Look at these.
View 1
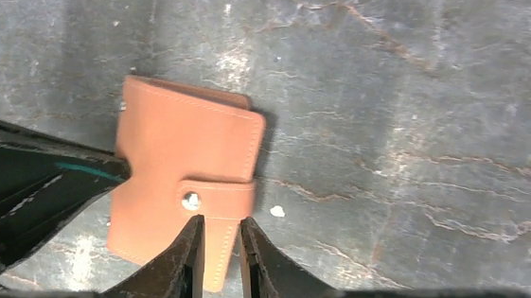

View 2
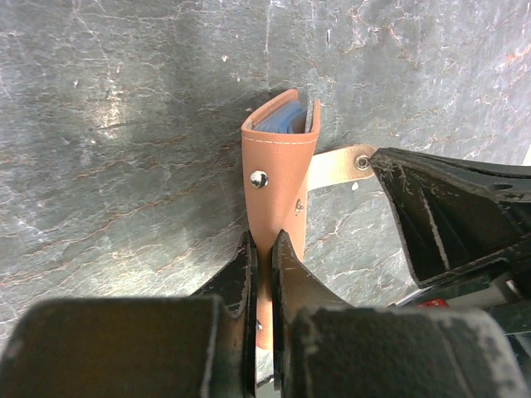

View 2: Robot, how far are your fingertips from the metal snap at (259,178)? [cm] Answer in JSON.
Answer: {"value_cm": 4.6}
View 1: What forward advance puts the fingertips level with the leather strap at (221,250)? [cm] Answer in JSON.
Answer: {"value_cm": 1.7}
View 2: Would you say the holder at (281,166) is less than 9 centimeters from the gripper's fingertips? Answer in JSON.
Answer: {"value": true}
